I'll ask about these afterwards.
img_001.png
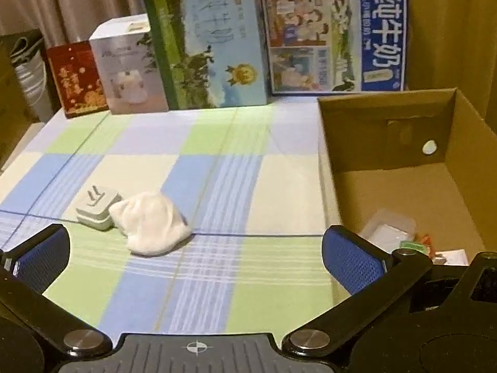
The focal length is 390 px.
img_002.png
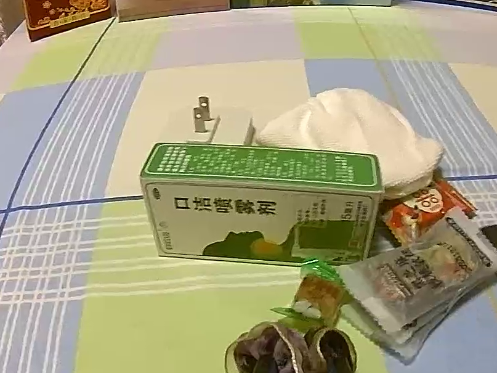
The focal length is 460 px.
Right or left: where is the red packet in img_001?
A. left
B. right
A
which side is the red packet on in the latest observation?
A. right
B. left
A
